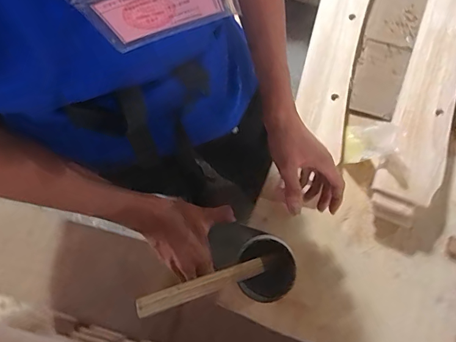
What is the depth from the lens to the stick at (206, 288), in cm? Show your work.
Opposite edges: (136, 311), (263, 263)
Real span parallel to the image plane ≈ 17.0 cm
Span in pixels = √((263 − 136)² + (311 − 263)²) = 136 px
Focal length ≈ 400 px
Distance from the camera = focal length × real span ÷ span in pixels = 400 × 17.0 ÷ 136 = 50.0 cm
